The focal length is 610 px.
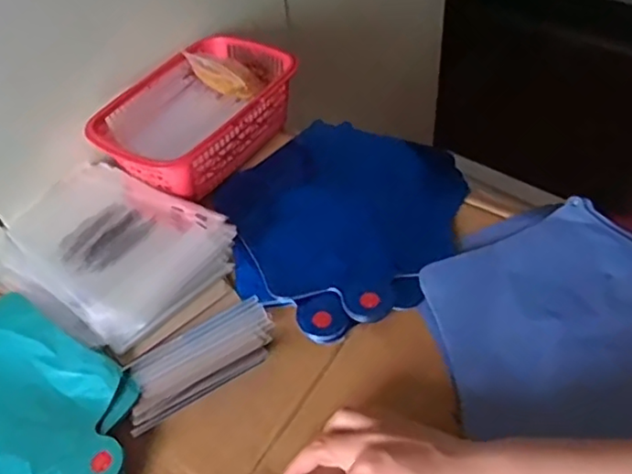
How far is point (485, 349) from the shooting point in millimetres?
488

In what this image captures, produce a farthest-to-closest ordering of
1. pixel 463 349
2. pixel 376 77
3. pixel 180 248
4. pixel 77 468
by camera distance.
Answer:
1. pixel 376 77
2. pixel 180 248
3. pixel 463 349
4. pixel 77 468

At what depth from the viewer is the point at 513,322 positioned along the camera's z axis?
1.627ft

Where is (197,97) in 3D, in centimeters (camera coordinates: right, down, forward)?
(-13.7, -16.1, 69.8)

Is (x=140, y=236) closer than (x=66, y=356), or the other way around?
(x=66, y=356)

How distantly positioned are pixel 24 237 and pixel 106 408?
22.6cm

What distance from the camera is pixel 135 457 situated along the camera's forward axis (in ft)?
1.494

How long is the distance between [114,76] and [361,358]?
18.35 inches

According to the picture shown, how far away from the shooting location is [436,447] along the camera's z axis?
0.391 metres

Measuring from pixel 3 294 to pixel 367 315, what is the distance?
34.9 cm

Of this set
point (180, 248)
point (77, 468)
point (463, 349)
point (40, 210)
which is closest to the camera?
point (77, 468)

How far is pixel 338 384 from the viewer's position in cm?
49.3

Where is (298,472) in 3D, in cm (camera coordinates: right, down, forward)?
(-1.2, 16.4, 42.6)

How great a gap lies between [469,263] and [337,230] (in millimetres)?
126

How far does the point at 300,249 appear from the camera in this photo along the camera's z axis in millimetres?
575

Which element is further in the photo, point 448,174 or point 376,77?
point 376,77

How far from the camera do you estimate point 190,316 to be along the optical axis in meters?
0.529

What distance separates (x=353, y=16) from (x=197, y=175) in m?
1.062

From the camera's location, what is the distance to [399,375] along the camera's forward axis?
49.1 centimetres

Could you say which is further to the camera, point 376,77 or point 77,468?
point 376,77

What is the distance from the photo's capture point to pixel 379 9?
1.491 metres

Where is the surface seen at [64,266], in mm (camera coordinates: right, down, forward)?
(-235, 28, 558)

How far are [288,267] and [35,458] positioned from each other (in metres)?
0.257
